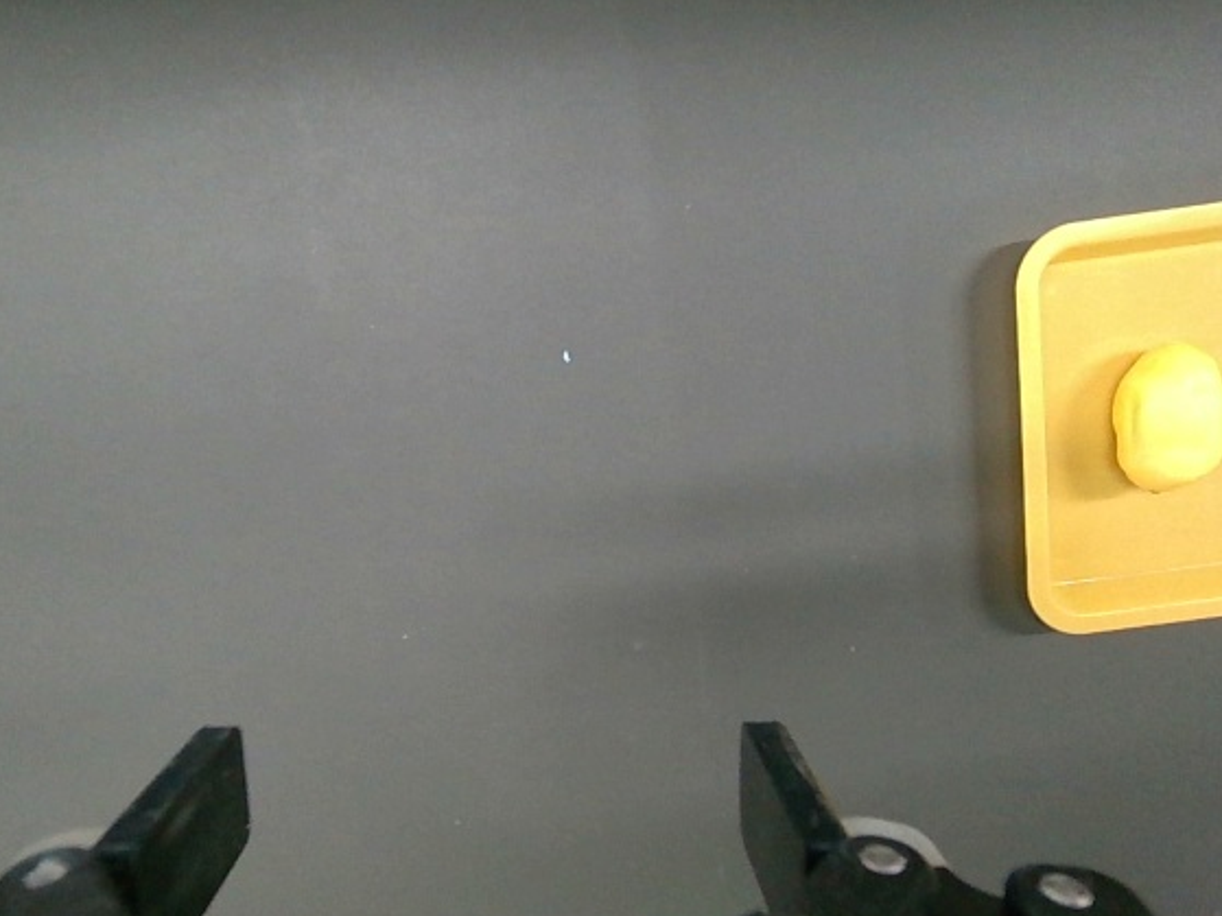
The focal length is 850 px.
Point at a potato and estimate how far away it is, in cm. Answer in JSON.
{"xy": [1170, 416], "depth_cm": 50.4}
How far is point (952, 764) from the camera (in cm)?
59.5
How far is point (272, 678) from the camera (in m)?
0.589
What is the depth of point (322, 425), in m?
0.560
